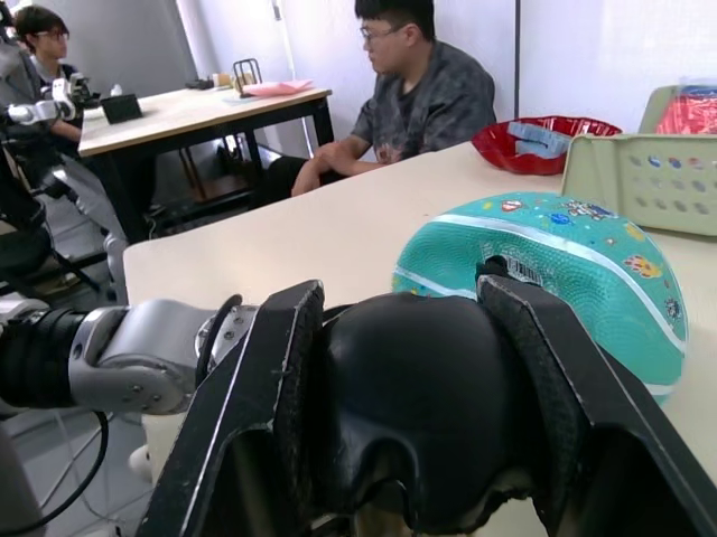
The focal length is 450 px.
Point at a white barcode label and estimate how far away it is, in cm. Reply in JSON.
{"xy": [519, 269], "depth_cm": 25.9}
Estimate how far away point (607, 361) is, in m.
0.06
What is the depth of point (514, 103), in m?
0.99
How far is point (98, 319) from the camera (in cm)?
27.2
